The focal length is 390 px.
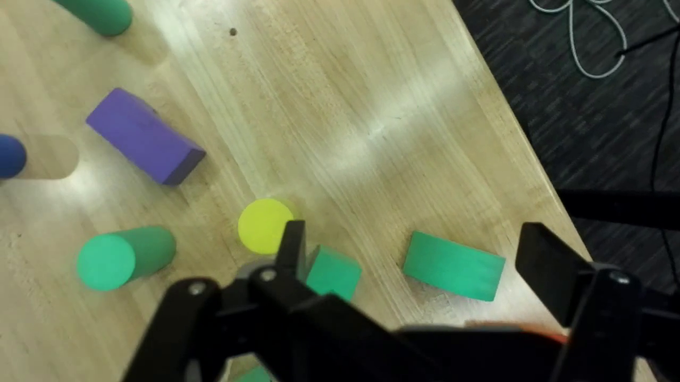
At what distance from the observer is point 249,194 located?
338mm

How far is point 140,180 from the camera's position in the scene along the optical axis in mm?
336

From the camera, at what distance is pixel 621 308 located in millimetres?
94

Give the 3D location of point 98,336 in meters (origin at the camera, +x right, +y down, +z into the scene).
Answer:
(-0.207, 0.125, 0.335)

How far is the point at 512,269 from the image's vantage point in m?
0.34

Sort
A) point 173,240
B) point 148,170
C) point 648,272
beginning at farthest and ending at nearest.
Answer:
point 648,272 → point 173,240 → point 148,170

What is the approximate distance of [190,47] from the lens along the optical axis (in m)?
0.34

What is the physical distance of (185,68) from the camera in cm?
33.9

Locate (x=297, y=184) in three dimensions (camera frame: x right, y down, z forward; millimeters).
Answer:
(-37, -6, 339)

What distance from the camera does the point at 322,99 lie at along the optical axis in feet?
1.11

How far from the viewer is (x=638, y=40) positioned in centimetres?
143.6

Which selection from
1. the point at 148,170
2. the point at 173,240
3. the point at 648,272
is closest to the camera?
the point at 148,170

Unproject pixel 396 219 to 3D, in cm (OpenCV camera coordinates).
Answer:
(5.0, 2.5, 34.1)

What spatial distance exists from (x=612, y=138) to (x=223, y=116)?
1.57m

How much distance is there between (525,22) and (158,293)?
1.54 metres

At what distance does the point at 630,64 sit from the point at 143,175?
1.72 meters

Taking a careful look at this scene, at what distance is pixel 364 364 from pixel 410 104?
0.962ft

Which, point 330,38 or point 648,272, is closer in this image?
point 330,38

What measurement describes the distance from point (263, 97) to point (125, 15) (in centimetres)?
13.0

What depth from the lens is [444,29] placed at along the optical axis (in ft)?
1.12

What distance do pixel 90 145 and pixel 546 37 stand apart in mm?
1559

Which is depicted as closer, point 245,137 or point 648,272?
point 245,137

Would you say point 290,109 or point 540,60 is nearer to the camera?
point 290,109
